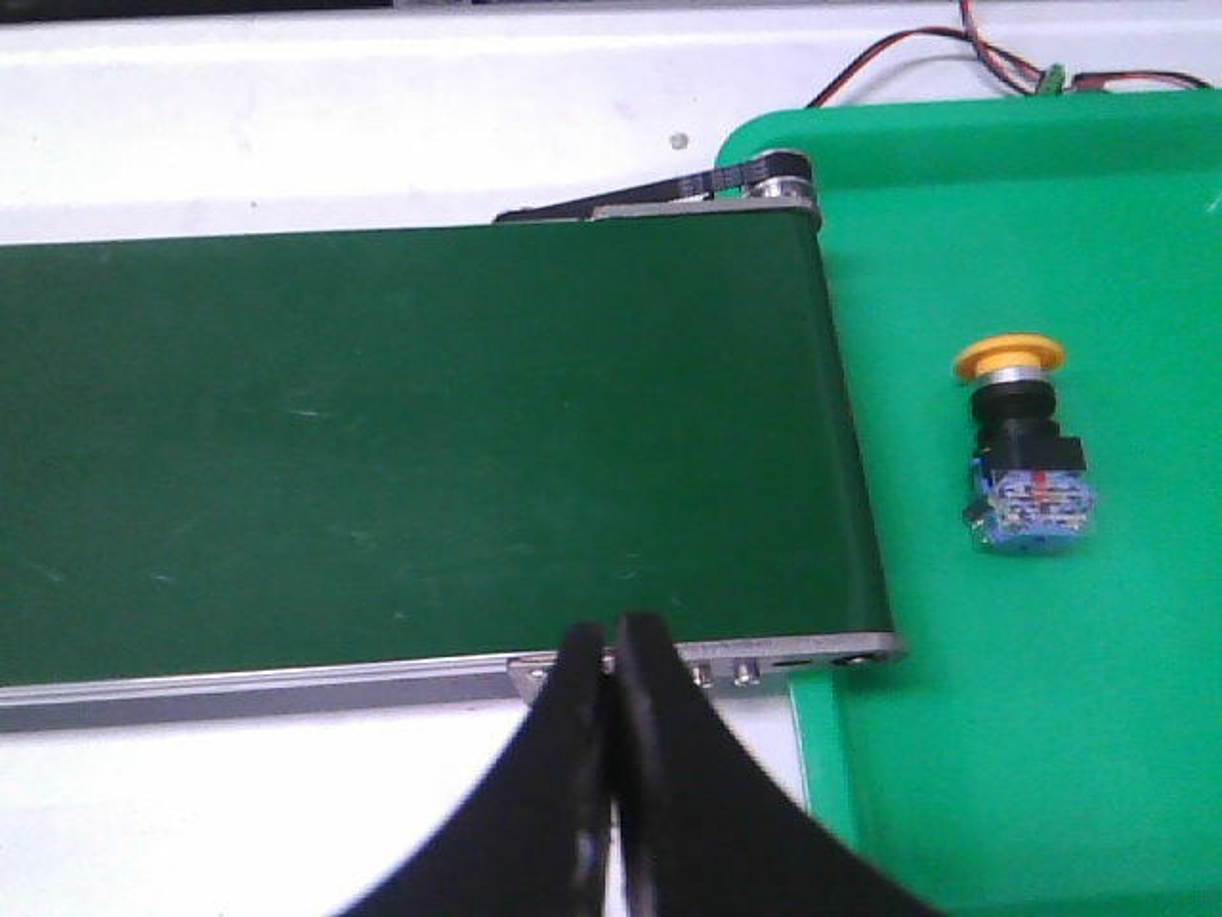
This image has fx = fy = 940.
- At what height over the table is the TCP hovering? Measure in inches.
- 8.4 inches
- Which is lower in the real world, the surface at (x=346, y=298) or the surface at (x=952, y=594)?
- the surface at (x=952, y=594)
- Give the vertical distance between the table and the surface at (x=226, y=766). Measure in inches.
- 0.0 inches
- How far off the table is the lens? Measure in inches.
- 13.1 inches
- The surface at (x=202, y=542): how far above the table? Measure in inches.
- 2.7 inches
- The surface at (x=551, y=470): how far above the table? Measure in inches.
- 2.7 inches
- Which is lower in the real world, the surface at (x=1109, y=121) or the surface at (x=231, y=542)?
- the surface at (x=1109, y=121)
